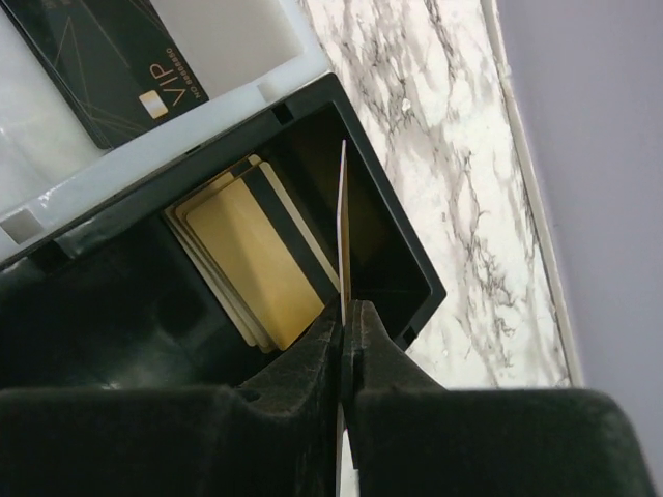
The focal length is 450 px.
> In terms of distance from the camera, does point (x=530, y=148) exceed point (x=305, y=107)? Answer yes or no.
Yes.
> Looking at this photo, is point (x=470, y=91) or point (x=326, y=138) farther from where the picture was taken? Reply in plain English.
It's point (x=470, y=91).
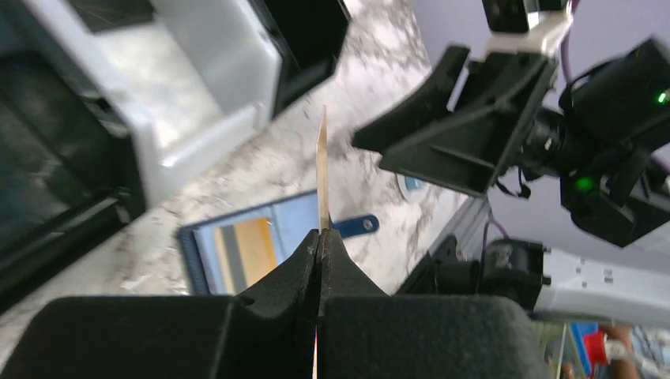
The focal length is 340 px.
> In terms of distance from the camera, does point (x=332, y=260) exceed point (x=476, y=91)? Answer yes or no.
No.
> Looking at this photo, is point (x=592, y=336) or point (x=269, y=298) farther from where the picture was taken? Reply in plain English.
It's point (x=592, y=336).
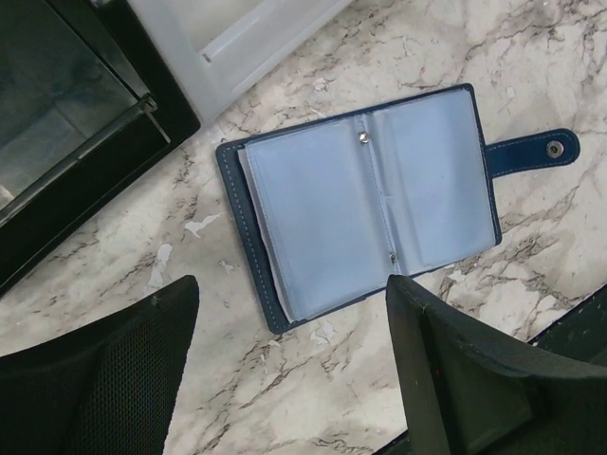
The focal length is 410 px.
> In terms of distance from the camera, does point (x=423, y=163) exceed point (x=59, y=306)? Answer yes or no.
Yes.
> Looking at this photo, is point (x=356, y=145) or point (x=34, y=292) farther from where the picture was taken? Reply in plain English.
It's point (x=356, y=145).
